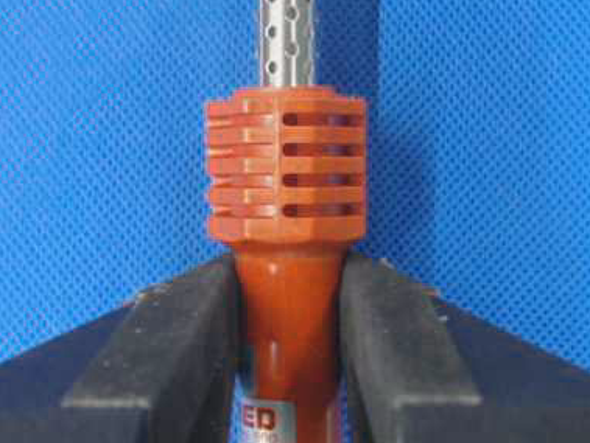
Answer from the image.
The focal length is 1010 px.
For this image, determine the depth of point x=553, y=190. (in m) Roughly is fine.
0.15

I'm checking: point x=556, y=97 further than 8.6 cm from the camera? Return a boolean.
true

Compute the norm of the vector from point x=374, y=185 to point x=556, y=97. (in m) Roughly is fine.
0.03

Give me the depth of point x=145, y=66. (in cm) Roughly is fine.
16

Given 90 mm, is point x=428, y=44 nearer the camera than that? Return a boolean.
false

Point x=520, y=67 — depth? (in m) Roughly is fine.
0.15

